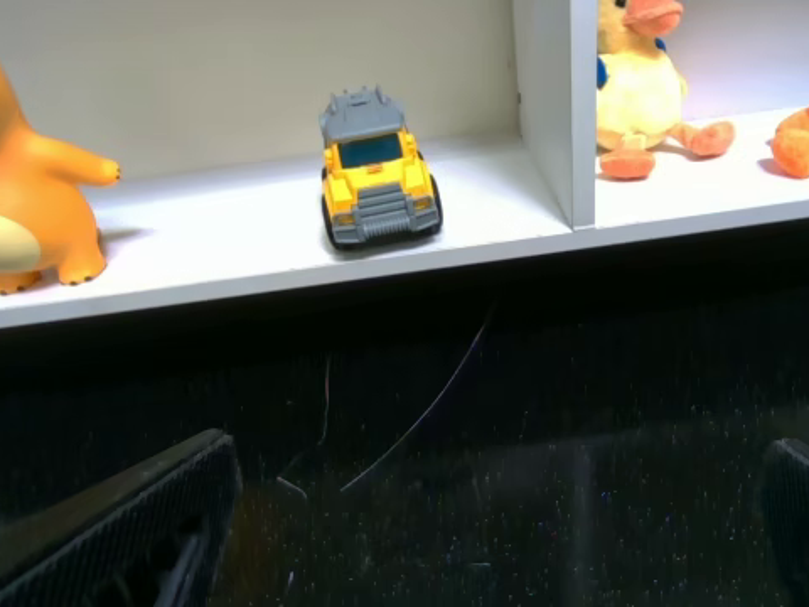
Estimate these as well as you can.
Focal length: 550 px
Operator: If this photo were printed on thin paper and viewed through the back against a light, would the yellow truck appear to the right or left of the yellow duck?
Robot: right
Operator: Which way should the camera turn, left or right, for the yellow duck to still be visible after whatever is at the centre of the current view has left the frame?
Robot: right
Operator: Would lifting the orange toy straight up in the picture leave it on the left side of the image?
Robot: yes
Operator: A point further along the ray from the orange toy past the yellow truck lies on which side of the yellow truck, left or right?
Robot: right
